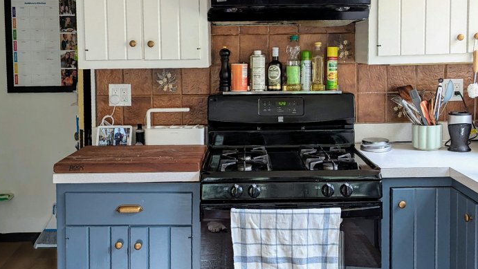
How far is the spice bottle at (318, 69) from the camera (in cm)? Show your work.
Edge pixels: (318, 42), (318, 90)
True size ≈ 23.0 cm
Apparent size = 90 - 42 = 48 px
Focal length ≈ 820 px
Distance = focal length · true size / apparent size = 820 · 23.0 / 48 = 392.9 cm
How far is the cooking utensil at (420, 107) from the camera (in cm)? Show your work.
Edge pixels: (412, 88), (429, 124)
True size ≈ 17.5 cm
Apparent size = √((429 - 412)² + (124 - 88)²) = 40 px
Distance = focal length · true size / apparent size = 820 · 17.5 / 40 = 358.8 cm
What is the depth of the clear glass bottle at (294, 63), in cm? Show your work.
Edge pixels: (293, 34), (293, 91)
True size ≈ 26.6 cm
Apparent size = 91 - 34 = 57 px
Distance = focal length · true size / apparent size = 820 · 26.6 / 57 = 382.7 cm
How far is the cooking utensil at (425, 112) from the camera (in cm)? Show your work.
Edge pixels: (423, 99), (427, 124)
True size ≈ 11.1 cm
Apparent size = √((427 - 423)² + (124 - 99)²) = 25 px
Distance = focal length · true size / apparent size = 820 · 11.1 / 25 = 364.1 cm
